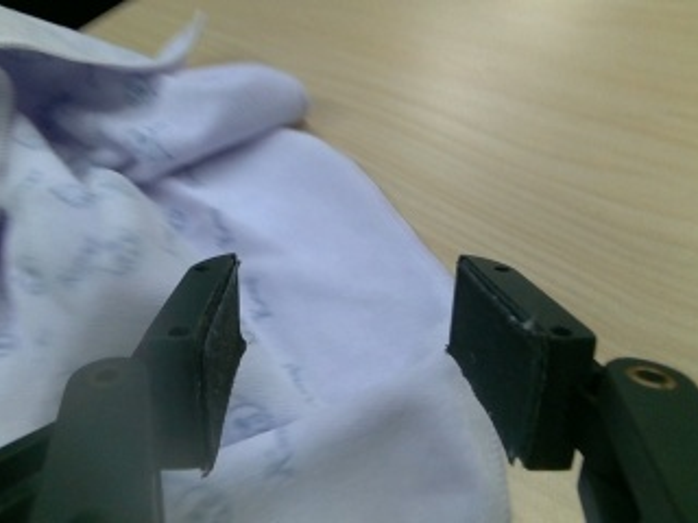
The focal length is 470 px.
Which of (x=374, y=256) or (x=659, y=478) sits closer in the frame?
(x=659, y=478)

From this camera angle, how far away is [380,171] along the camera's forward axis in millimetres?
250

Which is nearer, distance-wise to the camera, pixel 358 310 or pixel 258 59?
pixel 358 310

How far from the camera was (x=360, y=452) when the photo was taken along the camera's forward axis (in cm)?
16.4

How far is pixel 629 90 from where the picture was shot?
25.0cm

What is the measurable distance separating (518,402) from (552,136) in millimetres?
197

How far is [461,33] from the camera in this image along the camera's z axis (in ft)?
0.990

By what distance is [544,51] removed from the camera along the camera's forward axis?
279mm

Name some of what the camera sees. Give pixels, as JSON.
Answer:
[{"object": "cloth", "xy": [171, 219]}]

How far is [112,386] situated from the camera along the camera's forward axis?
6.3 cm

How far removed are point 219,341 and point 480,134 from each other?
0.209 m

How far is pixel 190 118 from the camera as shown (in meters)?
0.268

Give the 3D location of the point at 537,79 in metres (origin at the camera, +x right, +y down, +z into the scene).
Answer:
(0.102, -0.099, 0.267)

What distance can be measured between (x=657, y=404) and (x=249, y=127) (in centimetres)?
25.2

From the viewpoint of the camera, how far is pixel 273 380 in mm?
191

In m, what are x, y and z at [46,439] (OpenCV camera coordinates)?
(-0.041, 0.024, 0.060)

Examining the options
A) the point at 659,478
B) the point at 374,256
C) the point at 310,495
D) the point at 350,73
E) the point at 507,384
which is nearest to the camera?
the point at 659,478

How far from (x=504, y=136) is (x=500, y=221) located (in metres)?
0.056
